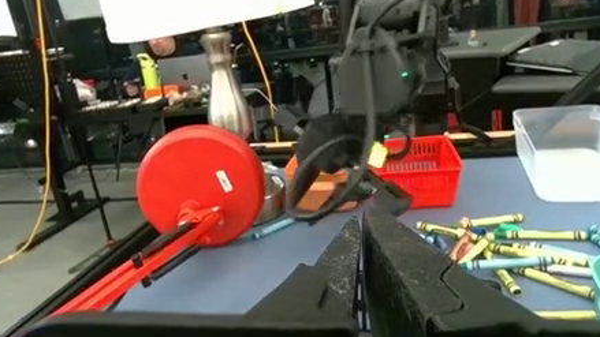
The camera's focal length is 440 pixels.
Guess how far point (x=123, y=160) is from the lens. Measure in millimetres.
3621 millimetres.
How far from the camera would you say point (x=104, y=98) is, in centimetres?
237.3 centimetres.
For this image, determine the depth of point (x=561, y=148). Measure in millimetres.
673 millimetres.
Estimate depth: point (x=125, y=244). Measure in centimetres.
54.1 centimetres.
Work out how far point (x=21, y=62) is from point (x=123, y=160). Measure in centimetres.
166.9 centimetres.
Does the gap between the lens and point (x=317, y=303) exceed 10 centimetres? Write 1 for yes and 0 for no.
0
